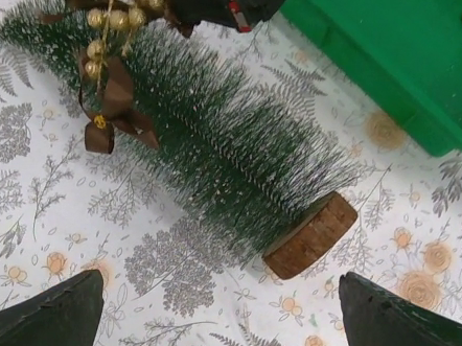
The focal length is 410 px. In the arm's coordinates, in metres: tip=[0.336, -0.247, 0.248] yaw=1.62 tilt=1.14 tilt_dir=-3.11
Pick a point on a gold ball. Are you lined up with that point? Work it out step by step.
Gold ball: at (119, 22)
Going straight down, the gripper lands at: (209, 317)
Error right in the image ~ -0.075 m
Error up in the image ~ 0.211 m
Image right, in the arm's axes = (cos(yaw), sin(yaw)) = (cos(1.62), sin(1.62)) = (-0.049, 0.999)
Image up, in the arm's axes = (-sin(yaw), cos(yaw)) = (-0.999, -0.049)
Move = error right * image right + error up * image up = -0.075 * (-0.049, 0.999) + 0.211 * (-0.999, -0.049) = (-0.207, -0.085) m
Target = tip + move = (0.336, -0.247) + (-0.207, -0.085) = (0.129, -0.332) m
Length of the move = sqrt((-0.207)**2 + (-0.085)**2) = 0.224 m
Lined up (within 0.02 m)? 0.224 >= 0.02, so no
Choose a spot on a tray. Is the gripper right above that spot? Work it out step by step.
Tray: at (439, 72)
Going straight down, the gripper lands at: (209, 317)
Error right in the image ~ 0.249 m
Error up in the image ~ 0.267 m
Image right, in the arm's axes = (cos(yaw), sin(yaw)) = (cos(1.62), sin(1.62)) = (-0.049, 0.999)
Image up, in the arm's axes = (-sin(yaw), cos(yaw)) = (-0.999, -0.049)
Move = error right * image right + error up * image up = 0.249 * (-0.049, 0.999) + 0.267 * (-0.999, -0.049) = (-0.279, 0.236) m
Target = tip + move = (0.336, -0.247) + (-0.279, 0.236) = (0.057, -0.011) m
Length of the move = sqrt((-0.279)**2 + 0.236**2) = 0.365 m
Lined up (within 0.02 m)? 0.365 >= 0.02, so no
